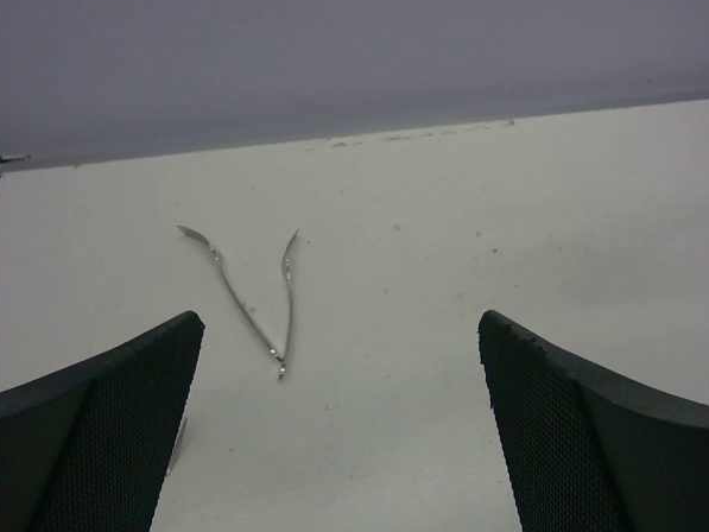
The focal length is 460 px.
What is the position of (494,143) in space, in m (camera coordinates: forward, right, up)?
(0.589, 0.179, 0.157)

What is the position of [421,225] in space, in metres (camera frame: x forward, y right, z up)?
(0.515, 0.074, 0.045)

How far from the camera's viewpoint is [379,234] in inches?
20.04

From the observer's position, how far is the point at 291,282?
0.475 metres

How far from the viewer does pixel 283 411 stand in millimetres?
400

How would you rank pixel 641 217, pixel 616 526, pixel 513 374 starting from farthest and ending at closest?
pixel 641 217
pixel 513 374
pixel 616 526

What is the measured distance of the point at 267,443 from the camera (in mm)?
385

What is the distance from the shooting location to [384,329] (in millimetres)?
443

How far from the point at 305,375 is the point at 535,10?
49.2cm

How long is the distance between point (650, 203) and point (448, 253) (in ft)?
0.828

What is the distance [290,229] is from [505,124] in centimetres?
32.3

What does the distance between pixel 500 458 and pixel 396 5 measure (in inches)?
18.75

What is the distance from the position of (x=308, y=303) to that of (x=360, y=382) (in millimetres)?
97

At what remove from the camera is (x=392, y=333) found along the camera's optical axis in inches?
17.34

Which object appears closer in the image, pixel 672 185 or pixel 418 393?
pixel 418 393

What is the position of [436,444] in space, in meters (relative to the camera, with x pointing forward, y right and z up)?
(0.382, 0.068, -0.149)

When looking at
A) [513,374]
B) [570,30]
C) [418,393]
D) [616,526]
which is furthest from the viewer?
[570,30]

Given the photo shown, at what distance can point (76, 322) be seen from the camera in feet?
1.484

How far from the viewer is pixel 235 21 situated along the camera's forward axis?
0.507 metres

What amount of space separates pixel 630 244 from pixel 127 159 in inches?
23.73

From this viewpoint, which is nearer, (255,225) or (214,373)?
(214,373)

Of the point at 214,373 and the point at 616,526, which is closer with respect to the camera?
the point at 616,526

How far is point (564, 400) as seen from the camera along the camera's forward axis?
8.9cm
